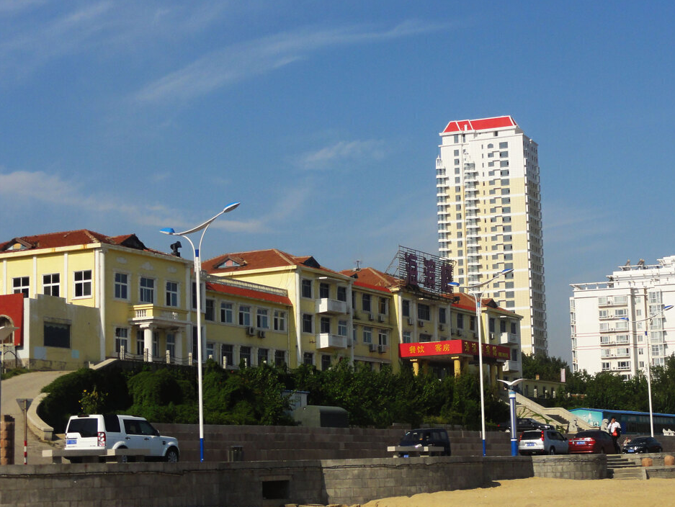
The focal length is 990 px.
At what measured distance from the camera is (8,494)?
2075cm

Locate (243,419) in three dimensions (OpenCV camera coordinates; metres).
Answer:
(-4.04, 7.11, 42.41)

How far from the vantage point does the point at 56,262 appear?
51.1 metres

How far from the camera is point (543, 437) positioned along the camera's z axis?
138 feet

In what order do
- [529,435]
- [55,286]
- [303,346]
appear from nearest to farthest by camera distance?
[529,435] < [55,286] < [303,346]

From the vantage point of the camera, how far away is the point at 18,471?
21.0 meters

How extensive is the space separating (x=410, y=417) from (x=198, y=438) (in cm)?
2543

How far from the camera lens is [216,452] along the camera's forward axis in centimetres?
3457

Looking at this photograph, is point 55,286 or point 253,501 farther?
point 55,286

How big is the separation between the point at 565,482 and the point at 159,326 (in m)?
25.2

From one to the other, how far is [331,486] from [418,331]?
49.1m

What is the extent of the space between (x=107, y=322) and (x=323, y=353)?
68.1 ft

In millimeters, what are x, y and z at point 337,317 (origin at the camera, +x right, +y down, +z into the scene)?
(-1, 4493, 69057)

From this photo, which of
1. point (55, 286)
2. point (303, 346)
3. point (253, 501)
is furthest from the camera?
point (303, 346)

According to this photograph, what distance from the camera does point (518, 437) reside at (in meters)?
46.8

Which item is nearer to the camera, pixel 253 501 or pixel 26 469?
pixel 26 469

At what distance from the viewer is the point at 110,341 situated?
163 ft

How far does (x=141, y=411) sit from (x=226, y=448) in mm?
5929

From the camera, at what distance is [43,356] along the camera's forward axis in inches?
1803

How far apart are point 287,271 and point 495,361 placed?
2190 centimetres

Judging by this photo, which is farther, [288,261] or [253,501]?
[288,261]

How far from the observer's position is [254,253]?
228ft

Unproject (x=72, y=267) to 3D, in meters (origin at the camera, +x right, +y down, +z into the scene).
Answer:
(-13.49, 0.72, 50.53)
